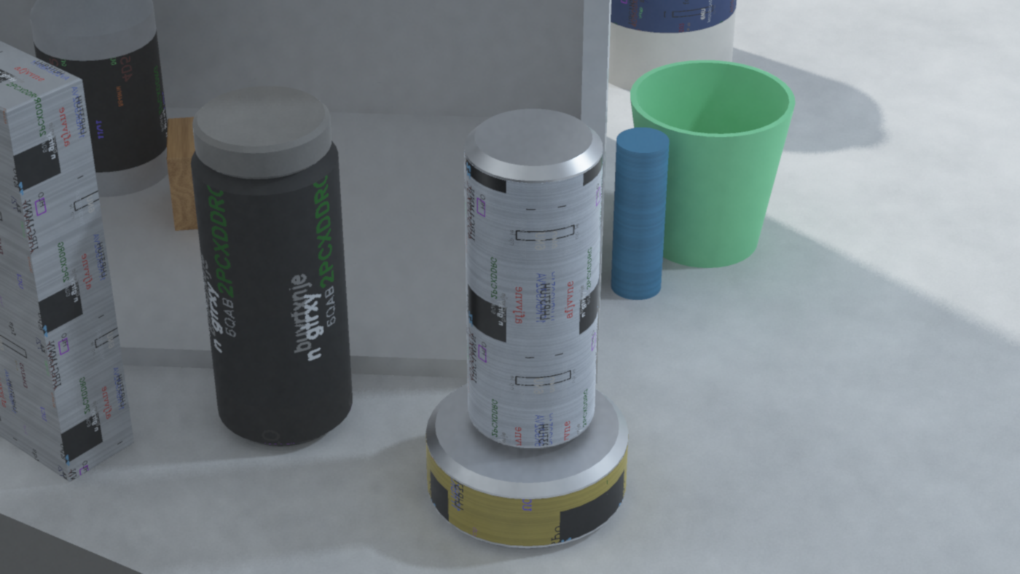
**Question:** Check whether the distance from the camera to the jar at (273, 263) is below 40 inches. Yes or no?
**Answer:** yes

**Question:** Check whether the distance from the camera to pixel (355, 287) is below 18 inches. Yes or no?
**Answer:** no

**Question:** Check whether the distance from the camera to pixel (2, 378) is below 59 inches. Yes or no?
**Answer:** yes

